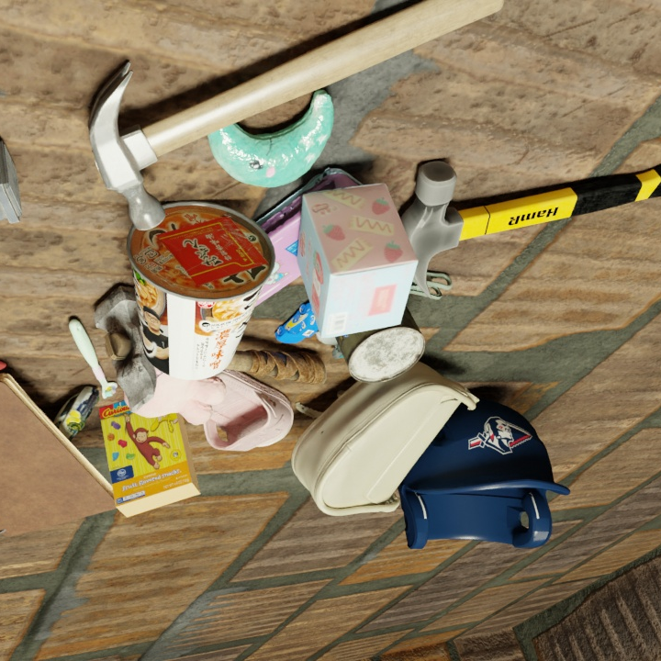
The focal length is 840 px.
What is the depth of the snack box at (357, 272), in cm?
74.2
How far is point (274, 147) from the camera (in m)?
0.671
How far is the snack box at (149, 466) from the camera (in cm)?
98.2
